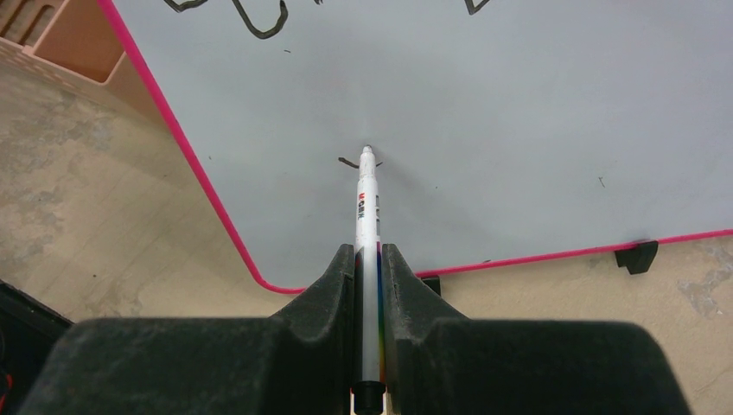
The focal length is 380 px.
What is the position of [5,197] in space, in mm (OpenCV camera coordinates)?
(-329, -15, 332)

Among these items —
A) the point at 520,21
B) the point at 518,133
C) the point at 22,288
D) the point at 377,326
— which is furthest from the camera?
the point at 22,288

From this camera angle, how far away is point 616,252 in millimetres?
295

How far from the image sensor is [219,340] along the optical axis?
0.033 metres

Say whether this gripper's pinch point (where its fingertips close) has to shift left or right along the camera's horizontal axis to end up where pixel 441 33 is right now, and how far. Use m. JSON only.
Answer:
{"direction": "right", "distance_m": 0.032}

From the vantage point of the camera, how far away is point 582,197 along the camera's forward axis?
236 millimetres

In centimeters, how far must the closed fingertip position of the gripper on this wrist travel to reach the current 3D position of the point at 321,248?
10.8

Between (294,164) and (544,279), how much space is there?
0.708 feet

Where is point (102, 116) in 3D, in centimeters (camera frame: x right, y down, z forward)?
(-25.1, -9.0, 34.3)

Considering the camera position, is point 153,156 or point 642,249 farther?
point 153,156

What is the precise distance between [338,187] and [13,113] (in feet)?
1.149

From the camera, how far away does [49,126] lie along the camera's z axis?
34.3 cm

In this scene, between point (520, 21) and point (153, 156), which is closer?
point (520, 21)

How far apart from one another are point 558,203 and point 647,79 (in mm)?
83

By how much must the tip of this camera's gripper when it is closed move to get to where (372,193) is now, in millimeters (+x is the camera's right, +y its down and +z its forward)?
(1, -24, 17)

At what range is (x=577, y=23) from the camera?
16.5cm

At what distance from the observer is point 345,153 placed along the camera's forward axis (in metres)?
0.204

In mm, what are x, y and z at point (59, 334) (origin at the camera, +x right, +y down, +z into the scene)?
(-256, 98, 302)

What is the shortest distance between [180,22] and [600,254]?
319 mm

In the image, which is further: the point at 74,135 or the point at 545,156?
the point at 74,135

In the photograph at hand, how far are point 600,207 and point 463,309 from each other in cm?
12.3

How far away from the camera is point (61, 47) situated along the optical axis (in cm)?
26.9

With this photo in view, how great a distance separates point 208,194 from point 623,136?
23.7 cm

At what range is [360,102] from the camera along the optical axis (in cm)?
18.5

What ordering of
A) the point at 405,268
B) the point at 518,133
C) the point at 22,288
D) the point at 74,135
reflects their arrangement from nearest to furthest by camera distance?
the point at 405,268
the point at 518,133
the point at 22,288
the point at 74,135

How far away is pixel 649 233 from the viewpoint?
262 millimetres

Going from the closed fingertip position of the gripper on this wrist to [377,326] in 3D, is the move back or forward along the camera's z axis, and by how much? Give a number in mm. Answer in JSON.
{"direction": "back", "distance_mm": 77}
